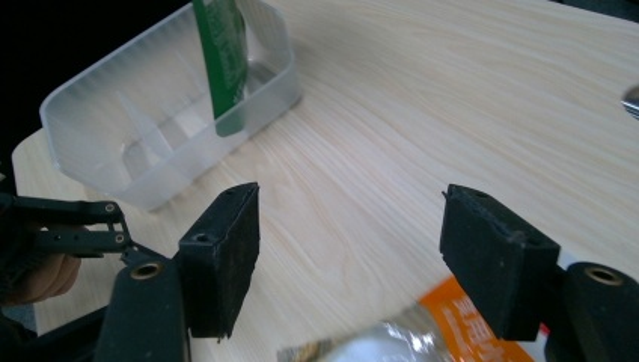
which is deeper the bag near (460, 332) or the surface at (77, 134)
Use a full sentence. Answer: Of the bag near (460, 332) and the surface at (77, 134), the one farther from the camera is the surface at (77, 134).
